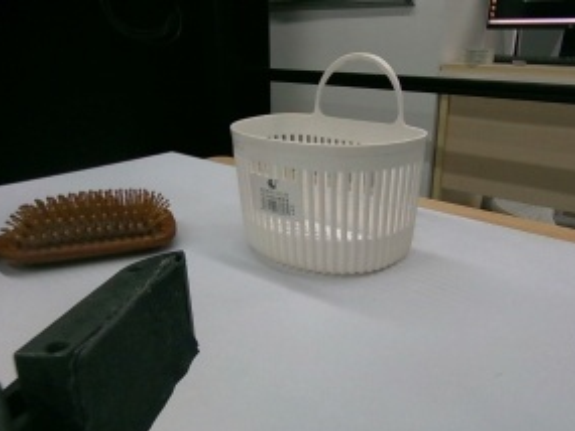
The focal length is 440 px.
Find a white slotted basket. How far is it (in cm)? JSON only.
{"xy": [329, 190], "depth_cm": 29.9}
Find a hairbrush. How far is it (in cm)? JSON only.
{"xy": [87, 228], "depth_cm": 33.3}
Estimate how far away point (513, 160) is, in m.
1.415
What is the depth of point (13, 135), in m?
1.244
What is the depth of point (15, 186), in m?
0.527
